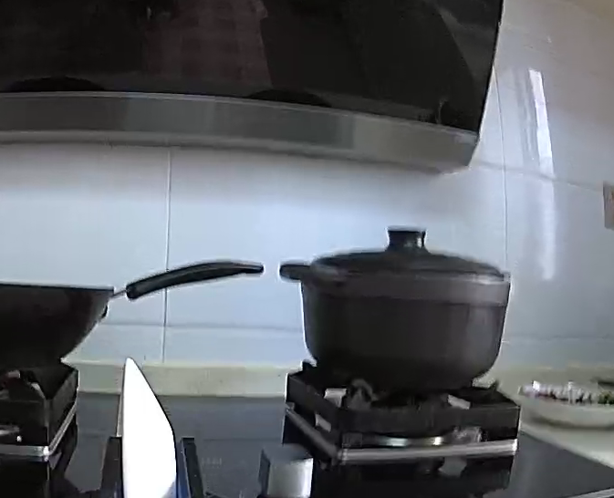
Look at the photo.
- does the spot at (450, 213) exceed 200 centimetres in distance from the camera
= no
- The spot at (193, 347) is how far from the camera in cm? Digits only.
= 82.1
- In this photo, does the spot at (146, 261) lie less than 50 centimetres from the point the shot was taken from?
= no
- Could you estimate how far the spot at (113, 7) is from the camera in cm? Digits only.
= 65.0
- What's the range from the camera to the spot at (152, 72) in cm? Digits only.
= 70.1
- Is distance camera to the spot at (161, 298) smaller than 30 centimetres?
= no
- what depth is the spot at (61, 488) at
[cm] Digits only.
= 35.6
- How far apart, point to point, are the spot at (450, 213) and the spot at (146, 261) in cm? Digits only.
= 52.0
